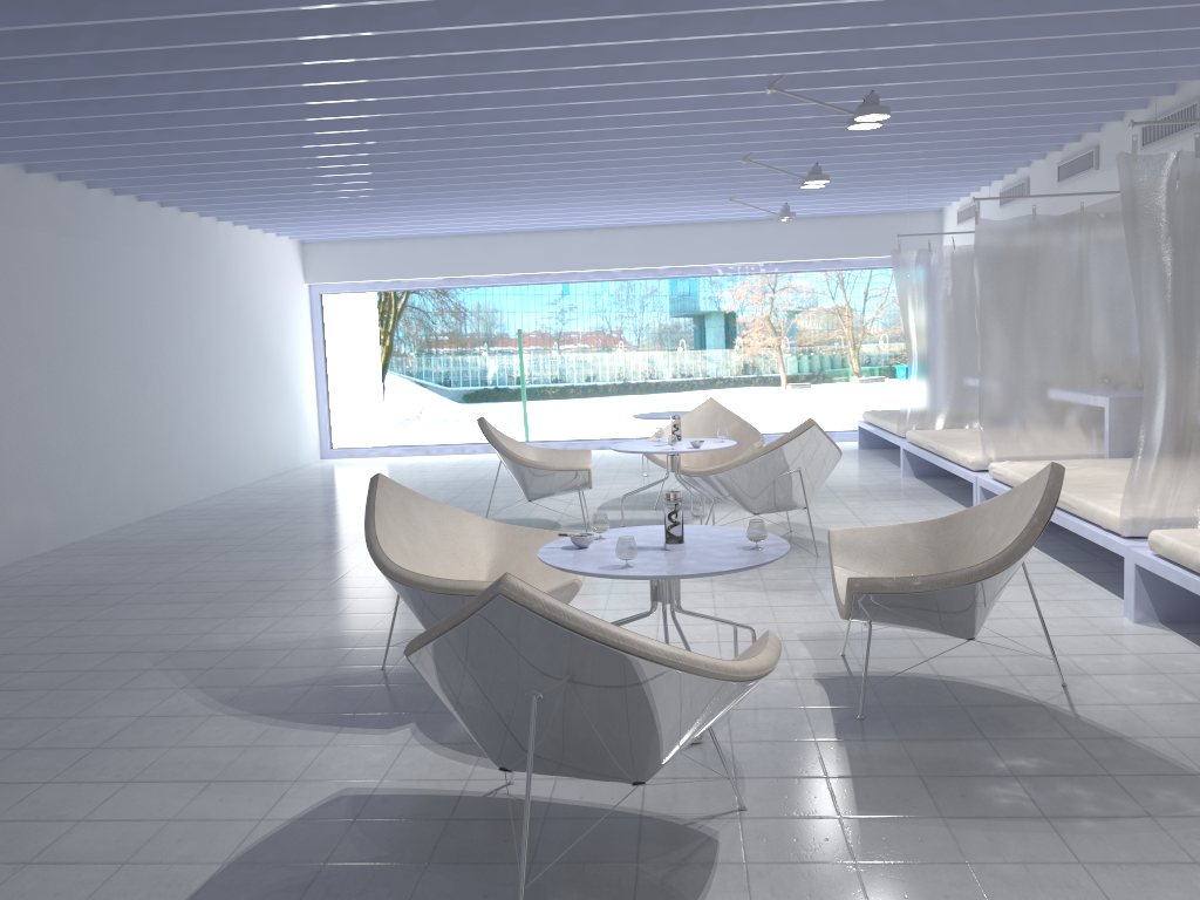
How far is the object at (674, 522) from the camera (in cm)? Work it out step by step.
Endpoints: (672, 489), (674, 544)
Real span ≈ 18.0 cm
Apparent span = √((674 - 672)² + (544 - 489)²) = 55 px
Focal length ≈ 1040 px
Depth = focal length × real span / apparent span = 1040 × 18.0 / 55 = 340.4 cm
